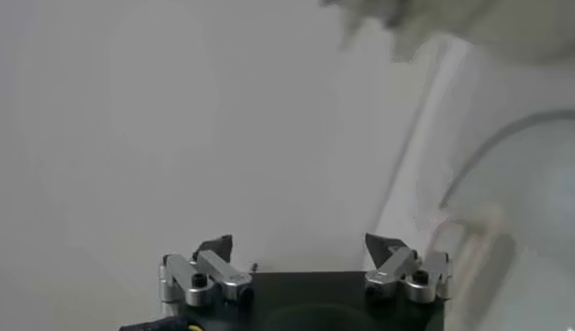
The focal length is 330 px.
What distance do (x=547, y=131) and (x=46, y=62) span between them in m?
0.87

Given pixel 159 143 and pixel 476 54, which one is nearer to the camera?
pixel 476 54

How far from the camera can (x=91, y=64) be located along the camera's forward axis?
0.69m

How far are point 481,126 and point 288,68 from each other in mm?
376

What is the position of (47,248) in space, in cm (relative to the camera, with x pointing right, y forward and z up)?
(-60.3, 81.9, -20.7)

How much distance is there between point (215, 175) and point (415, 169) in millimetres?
403

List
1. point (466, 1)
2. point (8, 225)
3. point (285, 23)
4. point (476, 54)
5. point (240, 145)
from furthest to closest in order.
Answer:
point (8, 225), point (240, 145), point (285, 23), point (476, 54), point (466, 1)

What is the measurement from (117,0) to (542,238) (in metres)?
0.78

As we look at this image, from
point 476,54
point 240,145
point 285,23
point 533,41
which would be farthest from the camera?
point 240,145

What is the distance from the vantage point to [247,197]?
72.2cm

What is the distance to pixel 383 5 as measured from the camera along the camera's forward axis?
0.943ft

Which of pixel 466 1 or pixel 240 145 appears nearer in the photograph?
pixel 466 1

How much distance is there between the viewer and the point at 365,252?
0.70 metres

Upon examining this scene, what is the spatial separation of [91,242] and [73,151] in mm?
223

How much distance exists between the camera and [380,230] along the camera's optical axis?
0.65m

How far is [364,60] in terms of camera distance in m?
0.64

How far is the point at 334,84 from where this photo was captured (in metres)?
0.65

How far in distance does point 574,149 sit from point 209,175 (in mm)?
611

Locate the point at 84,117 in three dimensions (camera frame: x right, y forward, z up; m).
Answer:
(-0.450, 0.725, 0.107)

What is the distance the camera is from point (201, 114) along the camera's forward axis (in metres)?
0.70

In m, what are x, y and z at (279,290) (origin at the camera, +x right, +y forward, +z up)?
(-0.004, 0.164, -0.062)

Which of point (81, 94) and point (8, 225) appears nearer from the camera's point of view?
point (81, 94)

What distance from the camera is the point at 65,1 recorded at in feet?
2.19
